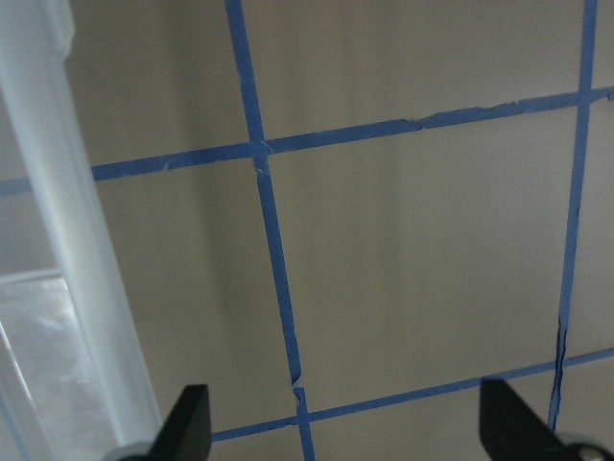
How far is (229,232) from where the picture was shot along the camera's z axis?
322 millimetres

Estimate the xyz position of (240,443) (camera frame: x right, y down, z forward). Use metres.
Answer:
(-0.060, 0.187, 0.392)

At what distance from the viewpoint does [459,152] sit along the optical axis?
32.6cm

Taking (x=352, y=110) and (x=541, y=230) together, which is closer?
(x=352, y=110)

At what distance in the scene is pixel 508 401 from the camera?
4.98 inches

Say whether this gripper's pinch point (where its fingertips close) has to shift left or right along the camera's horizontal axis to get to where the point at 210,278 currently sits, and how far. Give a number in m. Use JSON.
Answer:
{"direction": "left", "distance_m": 0.085}

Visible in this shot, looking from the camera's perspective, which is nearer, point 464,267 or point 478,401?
point 464,267

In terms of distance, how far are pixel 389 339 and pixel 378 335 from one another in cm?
1.1

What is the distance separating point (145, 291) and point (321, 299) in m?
0.133

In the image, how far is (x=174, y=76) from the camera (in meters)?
0.280

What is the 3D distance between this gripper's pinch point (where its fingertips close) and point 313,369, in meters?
0.223

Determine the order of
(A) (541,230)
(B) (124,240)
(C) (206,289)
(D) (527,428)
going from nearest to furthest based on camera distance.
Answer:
(D) (527,428) → (B) (124,240) → (C) (206,289) → (A) (541,230)

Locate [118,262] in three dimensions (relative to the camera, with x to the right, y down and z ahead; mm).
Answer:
(-136, 23, 318)

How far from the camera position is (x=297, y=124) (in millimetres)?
302

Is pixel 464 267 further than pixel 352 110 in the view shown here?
Yes

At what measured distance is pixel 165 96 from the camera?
28.4 cm

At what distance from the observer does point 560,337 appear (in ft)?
1.320

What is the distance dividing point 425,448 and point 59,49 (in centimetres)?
44.0

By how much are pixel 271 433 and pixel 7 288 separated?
0.787ft

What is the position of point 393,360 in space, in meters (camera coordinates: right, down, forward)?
(0.073, 0.112, 0.384)

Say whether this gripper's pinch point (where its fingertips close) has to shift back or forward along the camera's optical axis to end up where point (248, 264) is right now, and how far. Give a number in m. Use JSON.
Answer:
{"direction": "forward", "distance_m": 0.173}

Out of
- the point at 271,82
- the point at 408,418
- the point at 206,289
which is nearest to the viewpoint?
the point at 271,82

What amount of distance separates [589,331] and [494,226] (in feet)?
0.508

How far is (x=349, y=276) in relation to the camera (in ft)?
1.145

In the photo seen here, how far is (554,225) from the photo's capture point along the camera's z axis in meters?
0.360

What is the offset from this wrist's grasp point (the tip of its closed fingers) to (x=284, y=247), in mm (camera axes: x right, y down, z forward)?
(-30, -45, 172)

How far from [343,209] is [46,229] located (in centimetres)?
20.6
